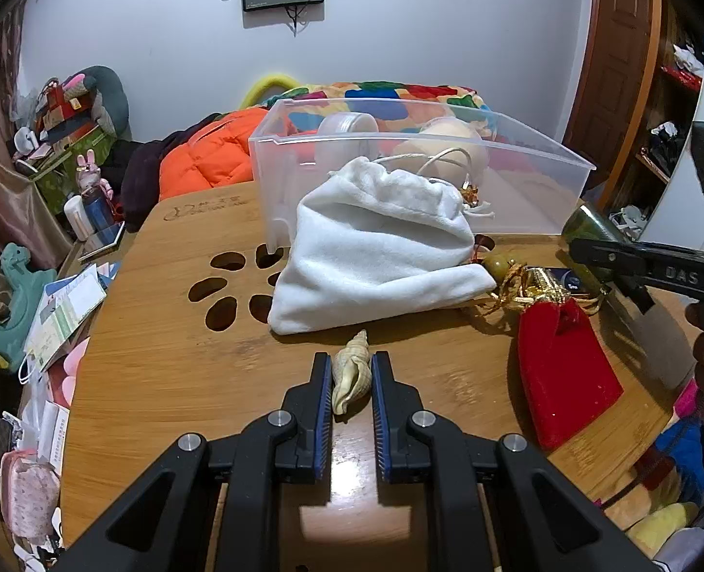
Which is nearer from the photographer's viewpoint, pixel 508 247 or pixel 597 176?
pixel 508 247

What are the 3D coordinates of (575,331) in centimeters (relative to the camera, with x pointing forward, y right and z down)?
(12.7, 12.2, 2.5)

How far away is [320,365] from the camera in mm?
109

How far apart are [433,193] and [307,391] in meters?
0.098

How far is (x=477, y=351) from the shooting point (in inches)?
5.42

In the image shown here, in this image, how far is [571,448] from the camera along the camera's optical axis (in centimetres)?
9.3

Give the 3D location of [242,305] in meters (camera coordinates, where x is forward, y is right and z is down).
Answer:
(0.159, -0.062, 0.011)

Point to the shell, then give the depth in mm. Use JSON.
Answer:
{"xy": [352, 377], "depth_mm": 114}

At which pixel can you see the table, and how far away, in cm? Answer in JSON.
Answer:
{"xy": [160, 361], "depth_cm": 13.0}

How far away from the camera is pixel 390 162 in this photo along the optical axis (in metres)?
0.154

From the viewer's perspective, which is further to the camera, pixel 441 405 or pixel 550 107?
pixel 550 107

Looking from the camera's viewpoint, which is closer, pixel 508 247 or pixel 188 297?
pixel 188 297

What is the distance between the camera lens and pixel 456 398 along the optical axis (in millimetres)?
120

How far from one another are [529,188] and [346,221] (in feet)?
0.471

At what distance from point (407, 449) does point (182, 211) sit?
268mm

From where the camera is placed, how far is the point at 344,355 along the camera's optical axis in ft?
0.398

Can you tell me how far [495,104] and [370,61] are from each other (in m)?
0.946

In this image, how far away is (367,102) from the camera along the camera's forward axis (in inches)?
10.14

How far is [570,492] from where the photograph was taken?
0.042 meters
